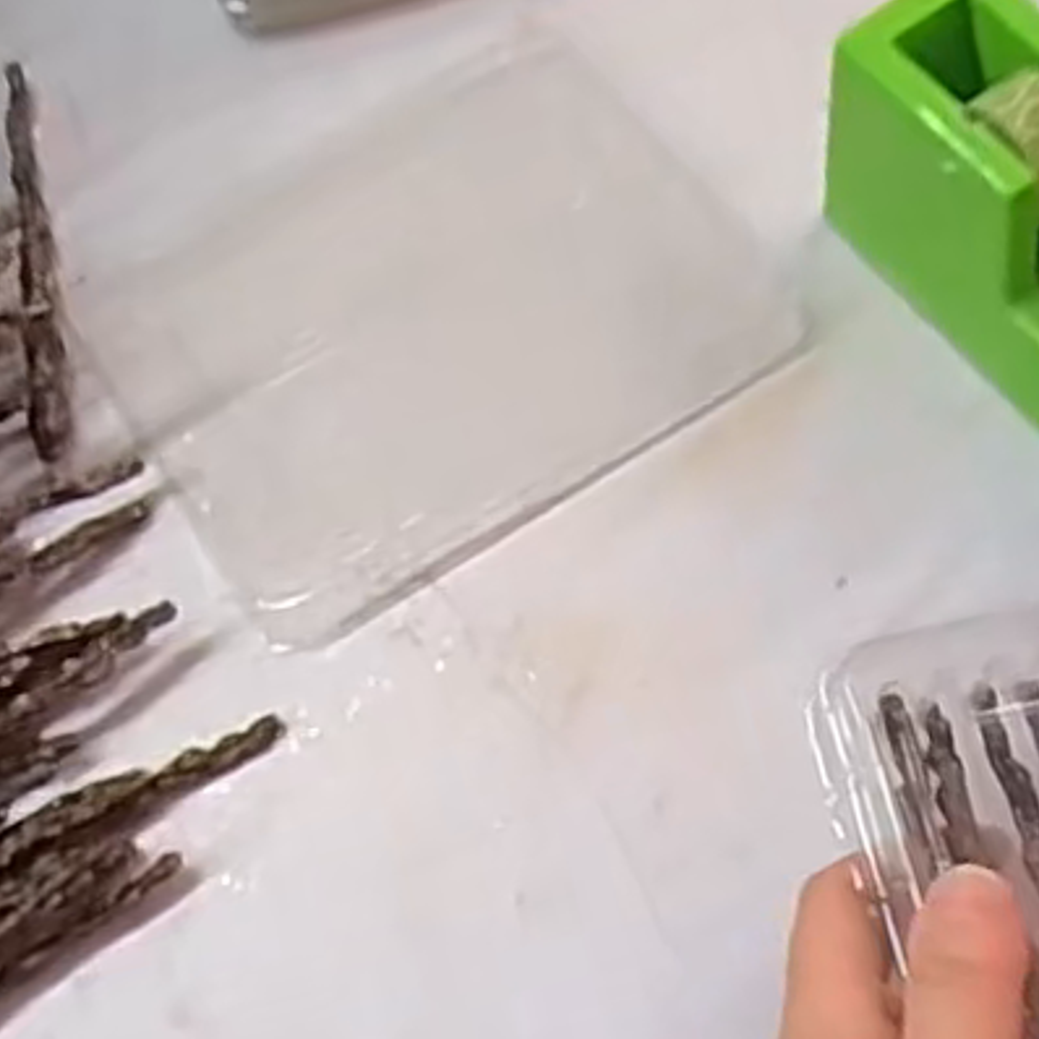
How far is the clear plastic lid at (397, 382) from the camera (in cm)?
46.9
